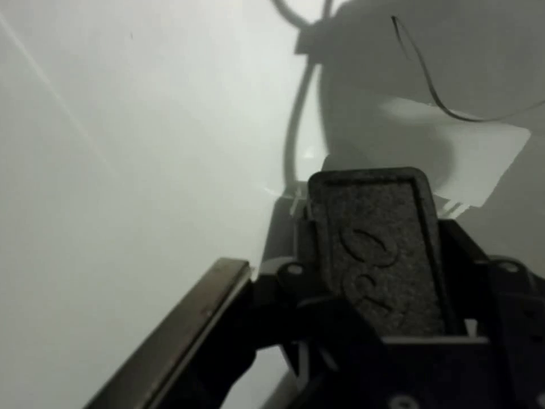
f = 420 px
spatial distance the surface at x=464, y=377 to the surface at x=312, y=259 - 2.3 inches
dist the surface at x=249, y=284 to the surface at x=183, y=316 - 0.9 inches
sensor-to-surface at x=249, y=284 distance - 4.6 inches
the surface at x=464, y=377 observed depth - 3.2 inches
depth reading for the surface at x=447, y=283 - 5.8 inches
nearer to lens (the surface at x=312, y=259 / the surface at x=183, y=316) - The surface at x=183, y=316
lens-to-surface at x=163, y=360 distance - 3.4 inches
